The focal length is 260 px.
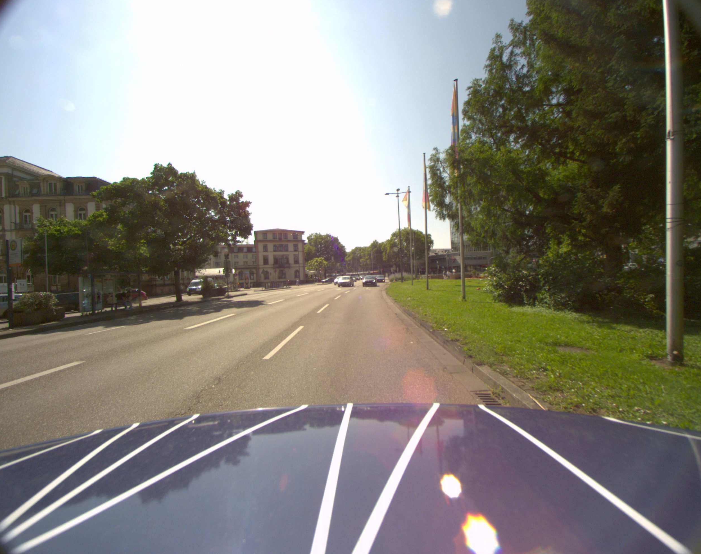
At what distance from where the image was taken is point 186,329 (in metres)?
8.73

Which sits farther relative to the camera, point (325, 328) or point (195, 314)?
point (195, 314)

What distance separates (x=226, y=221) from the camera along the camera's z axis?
65.1 feet

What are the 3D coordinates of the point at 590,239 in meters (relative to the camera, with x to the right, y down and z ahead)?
(6.27, -0.97, 6.70)

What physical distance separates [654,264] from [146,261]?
29.7 meters

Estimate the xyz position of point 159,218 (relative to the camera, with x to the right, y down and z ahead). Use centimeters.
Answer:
(-1430, -437, 1908)

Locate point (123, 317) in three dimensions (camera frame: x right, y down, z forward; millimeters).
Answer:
(-11927, 2108, 13403)

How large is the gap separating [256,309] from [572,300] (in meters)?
12.9

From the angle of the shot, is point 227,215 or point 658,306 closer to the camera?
point 658,306

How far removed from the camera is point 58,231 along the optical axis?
2850 cm

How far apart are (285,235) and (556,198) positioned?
74.0 metres

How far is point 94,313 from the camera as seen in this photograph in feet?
44.1

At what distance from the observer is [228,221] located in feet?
65.1

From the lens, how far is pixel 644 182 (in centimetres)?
635

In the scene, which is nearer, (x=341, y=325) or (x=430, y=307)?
(x=341, y=325)

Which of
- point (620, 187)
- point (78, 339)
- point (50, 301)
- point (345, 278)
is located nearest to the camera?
point (620, 187)

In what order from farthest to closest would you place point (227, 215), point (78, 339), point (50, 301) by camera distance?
point (227, 215) > point (50, 301) > point (78, 339)

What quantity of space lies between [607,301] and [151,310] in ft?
70.1

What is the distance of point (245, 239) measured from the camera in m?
22.3

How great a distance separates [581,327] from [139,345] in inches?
453

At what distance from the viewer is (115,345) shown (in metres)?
6.90

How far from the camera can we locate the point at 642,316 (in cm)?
713

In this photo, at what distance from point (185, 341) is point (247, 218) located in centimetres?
1685
